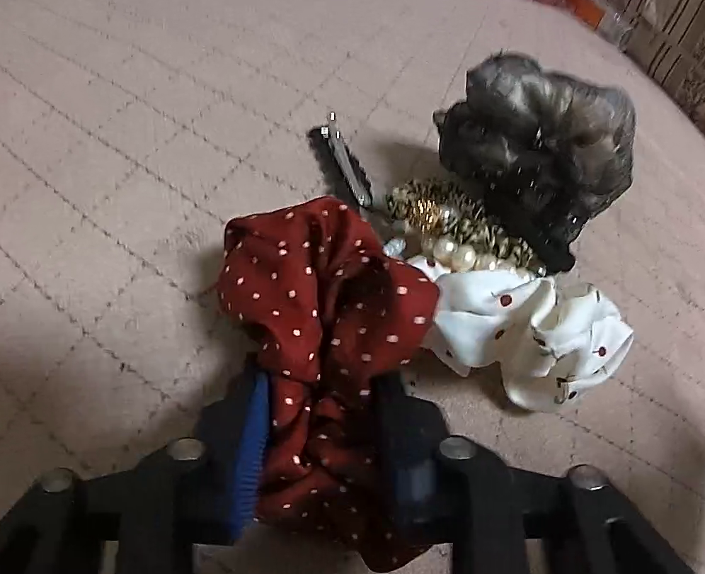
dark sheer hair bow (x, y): <539, 142>
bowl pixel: no bowl in this image
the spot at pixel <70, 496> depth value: 6.0 centimeters
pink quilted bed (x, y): <78, 120>
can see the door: 0
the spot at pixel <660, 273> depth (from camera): 23.6 centimeters
